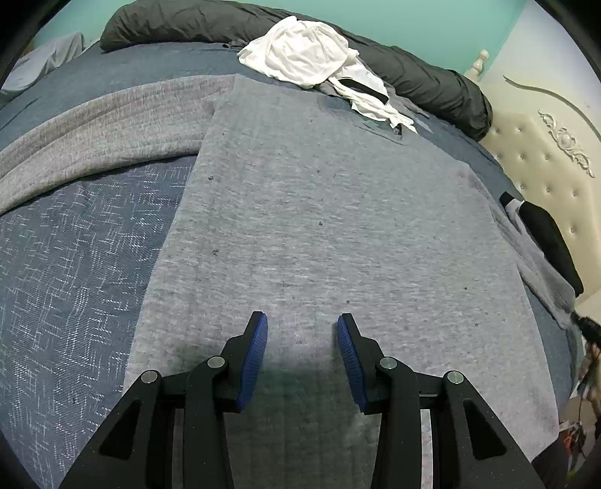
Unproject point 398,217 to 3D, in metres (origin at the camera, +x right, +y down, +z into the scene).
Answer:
(0.096, -0.038, 0.209)

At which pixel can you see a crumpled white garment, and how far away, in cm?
(312, 56), 39.2 cm

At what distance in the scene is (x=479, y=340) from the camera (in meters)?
0.166

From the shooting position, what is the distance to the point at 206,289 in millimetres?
118

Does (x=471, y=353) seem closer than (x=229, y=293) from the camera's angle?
No

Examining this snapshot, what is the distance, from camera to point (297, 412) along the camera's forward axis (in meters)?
0.098

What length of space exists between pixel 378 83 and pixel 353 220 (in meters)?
0.561

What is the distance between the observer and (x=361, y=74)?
1.449 ft

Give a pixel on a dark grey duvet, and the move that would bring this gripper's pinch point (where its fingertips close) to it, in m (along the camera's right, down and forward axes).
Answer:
(413, 75), offset (0.456, -0.759, 0.503)

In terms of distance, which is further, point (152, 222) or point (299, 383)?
point (152, 222)

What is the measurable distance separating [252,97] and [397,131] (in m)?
0.308

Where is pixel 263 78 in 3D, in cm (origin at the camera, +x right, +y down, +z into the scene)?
(-7.3, -36.0, 36.5)

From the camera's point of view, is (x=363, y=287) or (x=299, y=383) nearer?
(x=299, y=383)

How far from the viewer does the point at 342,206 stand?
0.188 m

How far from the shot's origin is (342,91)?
1.364 ft

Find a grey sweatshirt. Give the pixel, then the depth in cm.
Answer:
[319,226], 16.8 cm

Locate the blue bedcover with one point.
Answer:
(75, 263)

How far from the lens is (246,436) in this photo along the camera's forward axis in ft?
0.277

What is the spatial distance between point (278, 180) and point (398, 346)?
152mm

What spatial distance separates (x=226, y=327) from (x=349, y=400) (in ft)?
0.256

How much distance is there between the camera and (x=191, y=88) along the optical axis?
0.195 m
